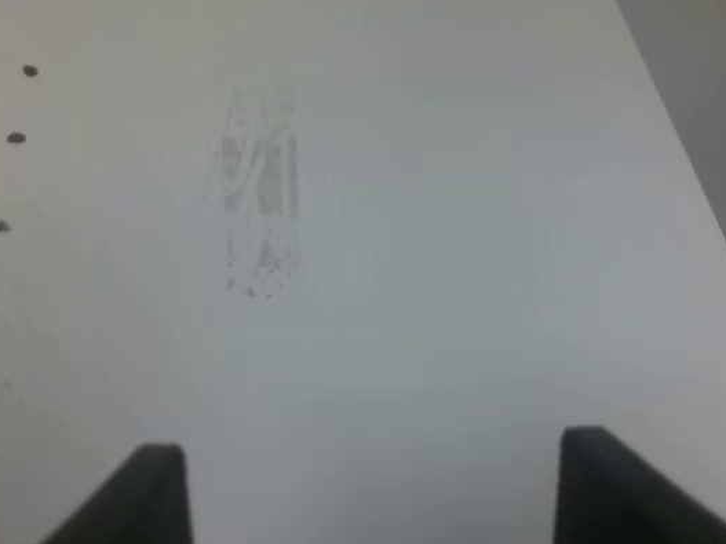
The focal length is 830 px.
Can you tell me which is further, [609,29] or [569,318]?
[609,29]

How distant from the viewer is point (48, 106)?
50.5 centimetres

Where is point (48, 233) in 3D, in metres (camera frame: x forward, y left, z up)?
(0.444, 0.169, 0.021)

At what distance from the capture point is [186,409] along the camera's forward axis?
0.388 meters

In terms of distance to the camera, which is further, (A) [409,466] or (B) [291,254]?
(B) [291,254]

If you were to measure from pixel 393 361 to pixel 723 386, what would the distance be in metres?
0.163

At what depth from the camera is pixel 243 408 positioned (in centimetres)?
39.0

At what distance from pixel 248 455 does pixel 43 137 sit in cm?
24.0

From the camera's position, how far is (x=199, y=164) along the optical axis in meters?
0.487

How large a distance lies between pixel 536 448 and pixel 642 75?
0.297 metres

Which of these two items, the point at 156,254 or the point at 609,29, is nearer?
the point at 156,254

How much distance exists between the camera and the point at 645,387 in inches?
16.38

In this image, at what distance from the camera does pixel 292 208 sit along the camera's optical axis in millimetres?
471

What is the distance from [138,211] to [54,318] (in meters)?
0.081

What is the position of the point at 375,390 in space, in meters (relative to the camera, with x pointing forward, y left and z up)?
(0.402, -0.006, -0.057)

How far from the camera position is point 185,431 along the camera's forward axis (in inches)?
15.00

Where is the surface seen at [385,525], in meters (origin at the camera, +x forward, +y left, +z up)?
(0.361, -0.009, -0.109)

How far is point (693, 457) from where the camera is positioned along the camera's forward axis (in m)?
0.395

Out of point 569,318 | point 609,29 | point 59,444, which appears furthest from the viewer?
point 609,29

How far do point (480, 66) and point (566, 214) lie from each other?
136 mm

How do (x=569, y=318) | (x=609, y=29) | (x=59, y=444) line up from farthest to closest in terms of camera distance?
(x=609, y=29)
(x=569, y=318)
(x=59, y=444)

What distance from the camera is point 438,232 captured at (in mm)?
468

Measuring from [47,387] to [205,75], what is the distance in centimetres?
24.0
